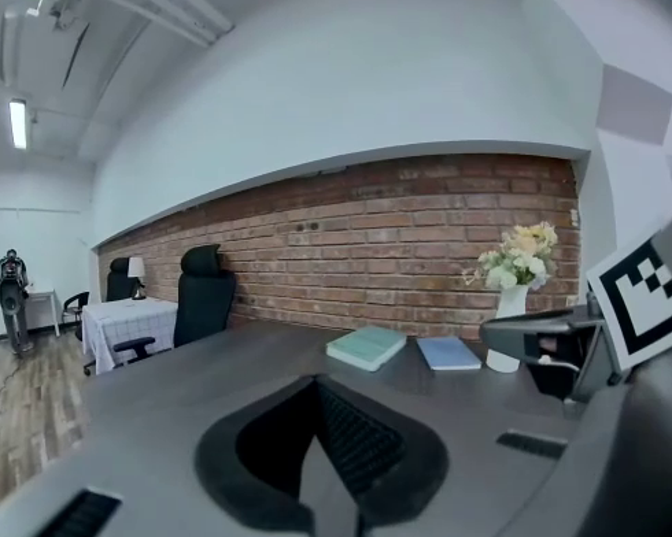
If I'm looking through this camera, how far away is pixel (381, 196)? A rough figure will do.
Answer:
30 in
What distance is pixel (366, 340) from the camera at? A rough figure will do.
Answer:
25 in
Judge whether pixel (202, 195) lies more than 90 in away from the camera.
Answer:
no
camera to pixel (465, 206) distance pls
A rough figure will do.
Answer:
27 in
Would you say pixel (340, 302) sits under 20 in away from the camera?
Answer:
no
How far from the camera would you say pixel (232, 397) is? A rough figure will do.
Answer:
15 in
